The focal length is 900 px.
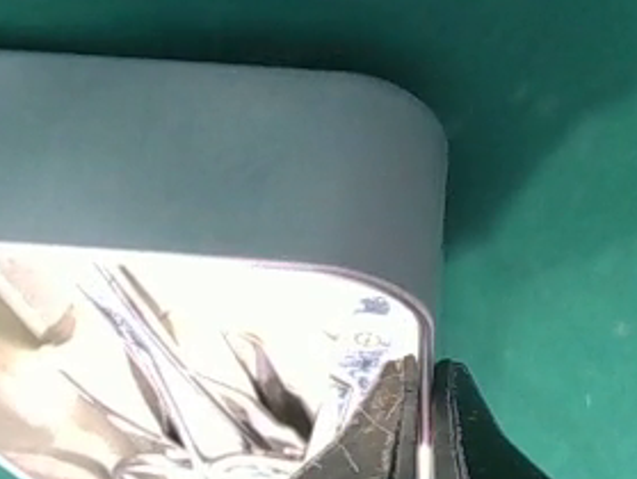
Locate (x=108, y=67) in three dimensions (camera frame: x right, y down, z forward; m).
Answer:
(-0.026, -0.022, 0.120)

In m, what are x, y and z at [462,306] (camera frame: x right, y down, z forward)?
(0.028, 0.013, 0.173)

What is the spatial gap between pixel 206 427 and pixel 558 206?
0.102 metres

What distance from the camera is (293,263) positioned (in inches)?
4.01

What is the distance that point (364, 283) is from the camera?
0.340 ft

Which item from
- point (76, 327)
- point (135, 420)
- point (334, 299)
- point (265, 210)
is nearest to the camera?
point (265, 210)

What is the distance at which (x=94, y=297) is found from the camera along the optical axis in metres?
0.170

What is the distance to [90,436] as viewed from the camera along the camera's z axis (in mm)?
211

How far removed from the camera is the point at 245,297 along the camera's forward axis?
0.160m

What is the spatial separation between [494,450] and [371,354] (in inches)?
2.57

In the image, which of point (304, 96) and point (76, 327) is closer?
point (304, 96)

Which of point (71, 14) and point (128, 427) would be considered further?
point (128, 427)

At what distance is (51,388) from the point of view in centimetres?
19.4

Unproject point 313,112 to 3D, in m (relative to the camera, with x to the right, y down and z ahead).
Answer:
(0.000, -0.016, 0.112)

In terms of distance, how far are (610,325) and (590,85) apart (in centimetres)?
6.7

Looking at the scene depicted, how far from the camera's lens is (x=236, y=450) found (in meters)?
0.212

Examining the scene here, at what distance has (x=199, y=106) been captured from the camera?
0.377ft

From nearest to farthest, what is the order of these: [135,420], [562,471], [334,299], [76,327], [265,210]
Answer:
[265,210], [334,299], [76,327], [135,420], [562,471]

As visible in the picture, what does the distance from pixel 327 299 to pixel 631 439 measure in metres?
0.105

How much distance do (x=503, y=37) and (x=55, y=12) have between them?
0.192ft

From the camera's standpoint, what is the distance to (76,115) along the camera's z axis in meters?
0.116

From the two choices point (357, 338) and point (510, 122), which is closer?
point (510, 122)
